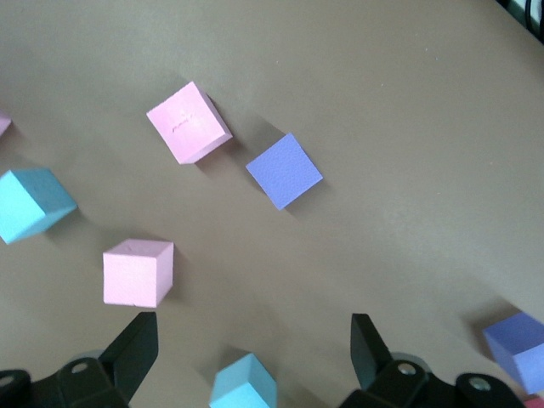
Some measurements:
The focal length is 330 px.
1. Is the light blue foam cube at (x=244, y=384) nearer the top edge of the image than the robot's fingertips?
No.
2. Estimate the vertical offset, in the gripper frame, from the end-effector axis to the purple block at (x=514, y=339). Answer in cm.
You'd move 12.5 centimeters down.
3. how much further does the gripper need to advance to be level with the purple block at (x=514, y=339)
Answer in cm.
23.7 centimeters or so.
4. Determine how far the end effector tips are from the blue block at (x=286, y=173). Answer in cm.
Distance is 21.4 centimeters.
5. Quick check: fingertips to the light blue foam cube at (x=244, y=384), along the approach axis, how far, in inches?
About 8.7 inches, forward only.
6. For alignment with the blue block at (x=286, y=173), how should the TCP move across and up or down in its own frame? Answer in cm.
It's 2.2 centimeters to the right and 8.1 centimeters up in the gripper's frame.
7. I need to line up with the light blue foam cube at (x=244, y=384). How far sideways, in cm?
2.7 centimeters to the left, more or less.
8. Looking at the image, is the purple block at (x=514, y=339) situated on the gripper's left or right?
Easy: right.
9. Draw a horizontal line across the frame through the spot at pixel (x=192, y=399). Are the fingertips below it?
No.
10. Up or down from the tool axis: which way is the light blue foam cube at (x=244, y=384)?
The gripper should go down.
